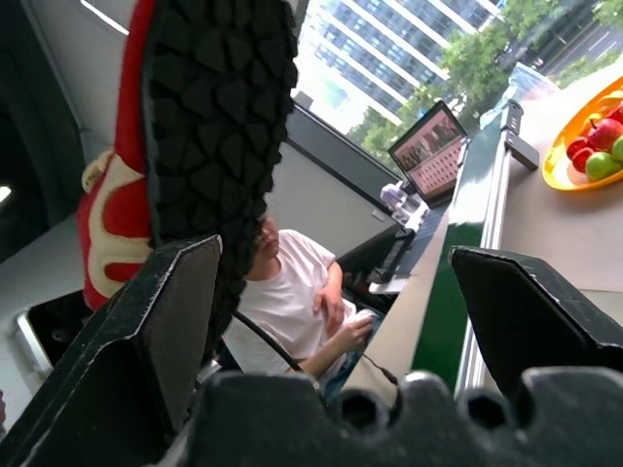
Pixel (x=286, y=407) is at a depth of 0.047 m.
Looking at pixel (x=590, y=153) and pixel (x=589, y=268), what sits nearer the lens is pixel (x=589, y=268).
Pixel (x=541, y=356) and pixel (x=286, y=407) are 0.049 m apart.
